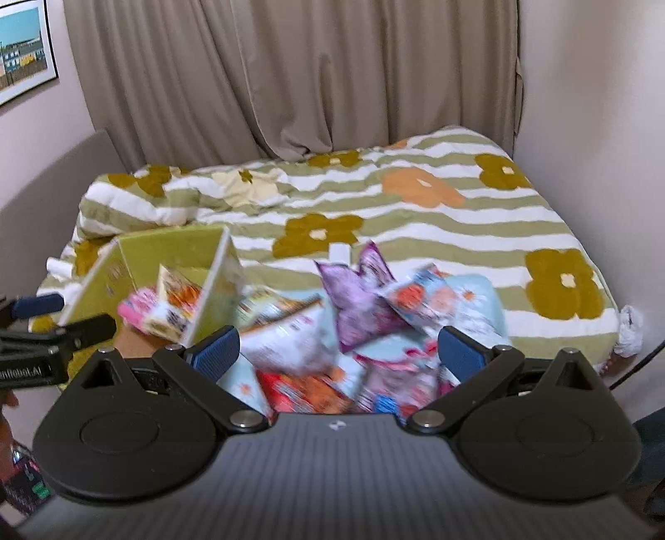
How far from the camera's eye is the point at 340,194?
1.078 meters

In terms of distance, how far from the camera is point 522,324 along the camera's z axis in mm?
600

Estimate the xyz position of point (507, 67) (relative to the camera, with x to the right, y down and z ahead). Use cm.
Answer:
(79.3, -88.5, 108.1)

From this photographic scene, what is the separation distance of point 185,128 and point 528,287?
1648 millimetres

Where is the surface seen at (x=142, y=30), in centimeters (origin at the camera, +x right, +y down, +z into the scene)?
(-92.5, -108.4, 94.4)

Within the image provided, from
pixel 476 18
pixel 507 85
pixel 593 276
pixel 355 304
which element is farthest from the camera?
pixel 507 85

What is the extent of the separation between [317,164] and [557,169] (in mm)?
1031

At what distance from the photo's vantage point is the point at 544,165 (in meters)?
1.086

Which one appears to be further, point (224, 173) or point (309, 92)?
point (309, 92)

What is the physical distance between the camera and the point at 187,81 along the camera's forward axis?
119.4 centimetres

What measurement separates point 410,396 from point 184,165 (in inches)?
66.27

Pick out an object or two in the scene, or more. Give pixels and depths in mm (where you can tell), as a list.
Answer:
- striped floral duvet (416, 220): 854 mm
- white wall (602, 124)
- purple bag (357, 299): 401 mm
- light blue bag (432, 299): 385 mm

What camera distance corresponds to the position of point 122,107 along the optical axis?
3.945 feet

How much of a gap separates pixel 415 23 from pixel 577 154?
2.819 feet

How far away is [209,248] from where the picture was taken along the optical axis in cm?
49.9

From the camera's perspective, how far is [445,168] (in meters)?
1.114

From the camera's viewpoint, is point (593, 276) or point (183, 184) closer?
point (593, 276)

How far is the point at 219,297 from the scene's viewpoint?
40.8 cm
